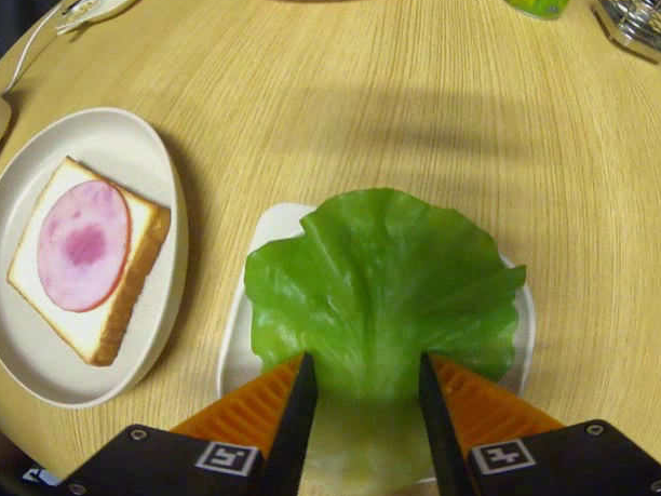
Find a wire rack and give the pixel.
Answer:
(646, 11)

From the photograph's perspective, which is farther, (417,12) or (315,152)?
(417,12)

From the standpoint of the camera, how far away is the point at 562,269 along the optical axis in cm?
16.5

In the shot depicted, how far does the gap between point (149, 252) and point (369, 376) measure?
0.131 metres

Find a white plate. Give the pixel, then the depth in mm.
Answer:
(111, 134), 198 mm

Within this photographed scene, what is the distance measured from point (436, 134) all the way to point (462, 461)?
0.190 m

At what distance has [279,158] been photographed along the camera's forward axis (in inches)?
7.96

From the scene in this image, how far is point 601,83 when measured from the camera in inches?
7.30

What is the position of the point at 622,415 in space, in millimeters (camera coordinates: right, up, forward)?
(173, -128, 137)

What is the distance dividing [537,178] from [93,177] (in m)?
0.263

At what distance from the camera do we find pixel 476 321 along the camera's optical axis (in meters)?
0.140

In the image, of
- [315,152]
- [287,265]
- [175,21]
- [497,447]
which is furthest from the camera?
[175,21]

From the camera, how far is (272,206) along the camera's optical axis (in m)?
0.190

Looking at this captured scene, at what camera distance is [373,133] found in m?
0.199

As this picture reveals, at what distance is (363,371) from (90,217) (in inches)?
6.44

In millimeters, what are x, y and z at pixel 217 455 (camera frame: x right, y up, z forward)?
(-30, -62, 73)

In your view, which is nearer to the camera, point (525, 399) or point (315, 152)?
point (525, 399)

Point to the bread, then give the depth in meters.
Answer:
(100, 319), 0.158 meters

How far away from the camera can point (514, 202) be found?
178 mm

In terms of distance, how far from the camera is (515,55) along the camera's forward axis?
0.202 m
